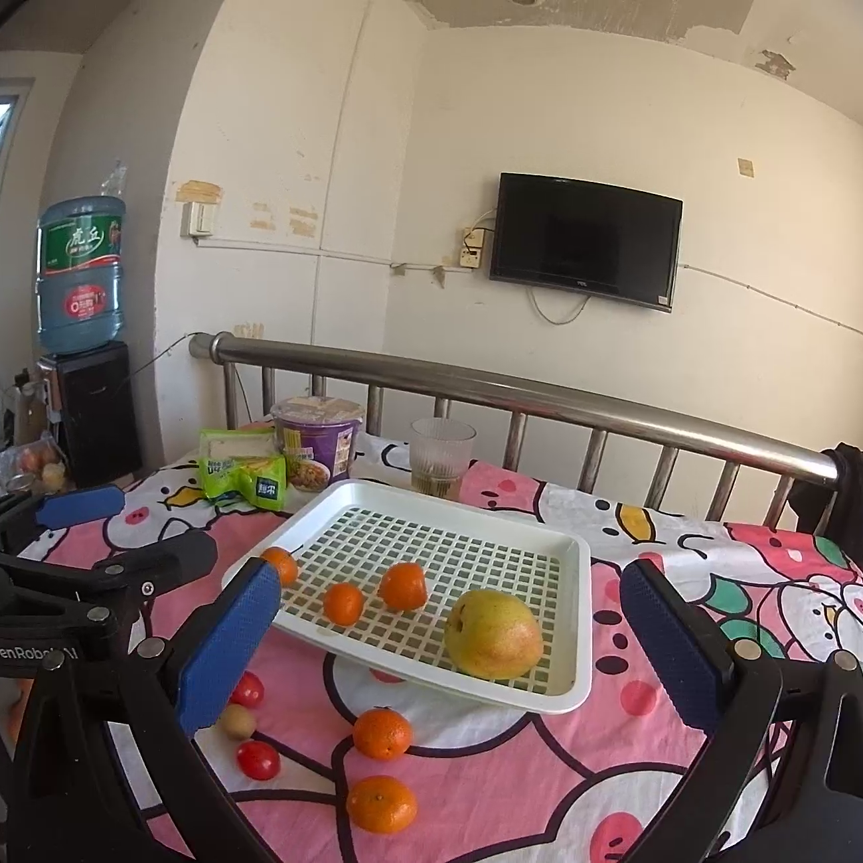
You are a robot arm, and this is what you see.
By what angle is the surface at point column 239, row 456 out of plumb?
87 degrees.
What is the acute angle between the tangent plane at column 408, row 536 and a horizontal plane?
1 degree.
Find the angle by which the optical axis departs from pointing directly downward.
70 degrees.
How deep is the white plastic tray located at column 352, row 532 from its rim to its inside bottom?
3 centimeters.
